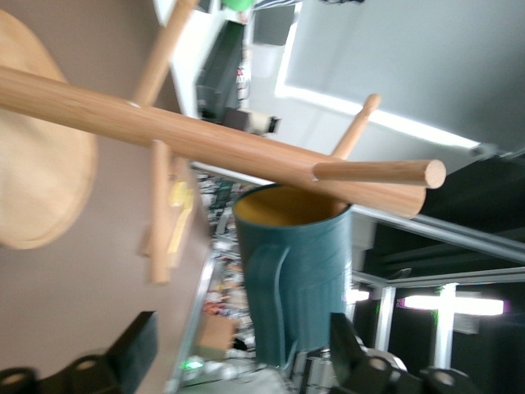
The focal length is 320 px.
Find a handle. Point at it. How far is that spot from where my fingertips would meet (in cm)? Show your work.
Where the fingertips would meet: pixel (245, 320), depth ≈ 16.4 cm
Handle: pixel (265, 264), depth ≈ 17.1 cm
Forward = object depth - fingertip depth = 17.1 - 16.4 = 0.7 cm
Right of the fingertips ≈ 1.0 cm
Down from the fingertips ≈ -2.8 cm
Distance = √(forward² + right² + down²) = √(0.7² + 1.0² + (-2.8)²) = 3.1 cm
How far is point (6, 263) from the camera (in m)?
0.28
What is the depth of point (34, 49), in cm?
23.3
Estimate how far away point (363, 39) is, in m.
2.47
